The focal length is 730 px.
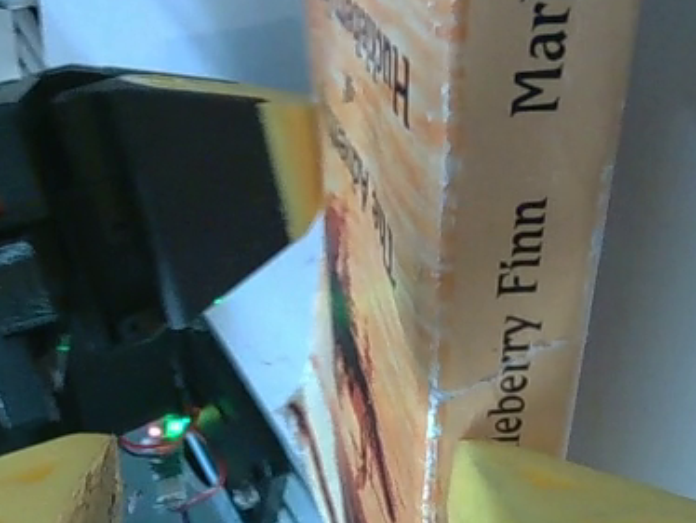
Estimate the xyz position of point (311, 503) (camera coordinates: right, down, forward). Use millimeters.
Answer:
(-15, 96, 300)

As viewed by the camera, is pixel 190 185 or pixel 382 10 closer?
pixel 382 10

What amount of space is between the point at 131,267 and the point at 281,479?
17.7cm

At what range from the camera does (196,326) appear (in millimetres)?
344

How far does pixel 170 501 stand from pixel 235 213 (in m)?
0.267

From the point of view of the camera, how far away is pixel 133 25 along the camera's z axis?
0.316 m

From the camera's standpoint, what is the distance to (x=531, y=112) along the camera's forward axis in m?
0.075

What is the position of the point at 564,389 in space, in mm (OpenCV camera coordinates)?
(26, 15, 91)

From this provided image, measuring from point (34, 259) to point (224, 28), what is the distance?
13.4 centimetres

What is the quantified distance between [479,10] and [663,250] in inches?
3.06

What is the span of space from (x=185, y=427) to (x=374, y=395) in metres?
0.275

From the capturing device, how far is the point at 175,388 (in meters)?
0.357

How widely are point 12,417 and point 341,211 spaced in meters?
0.079

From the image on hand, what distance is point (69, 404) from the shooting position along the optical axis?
12.59 inches

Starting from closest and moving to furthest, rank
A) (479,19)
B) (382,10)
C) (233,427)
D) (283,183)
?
(479,19) < (382,10) < (283,183) < (233,427)

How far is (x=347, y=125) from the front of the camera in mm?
127

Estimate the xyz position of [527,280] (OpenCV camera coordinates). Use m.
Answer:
(0.020, 0.002, 0.084)

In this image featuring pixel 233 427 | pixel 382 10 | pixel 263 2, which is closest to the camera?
pixel 382 10

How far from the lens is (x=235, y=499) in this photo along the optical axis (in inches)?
14.41

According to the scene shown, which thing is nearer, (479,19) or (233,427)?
(479,19)

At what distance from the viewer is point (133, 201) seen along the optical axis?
0.523 ft

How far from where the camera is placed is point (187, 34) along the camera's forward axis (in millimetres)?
269

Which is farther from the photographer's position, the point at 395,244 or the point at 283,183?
the point at 283,183
